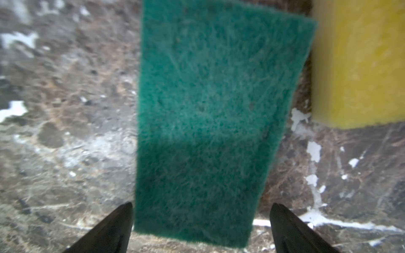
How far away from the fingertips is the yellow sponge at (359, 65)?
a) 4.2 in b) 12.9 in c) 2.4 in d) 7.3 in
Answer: a) 4.2 in
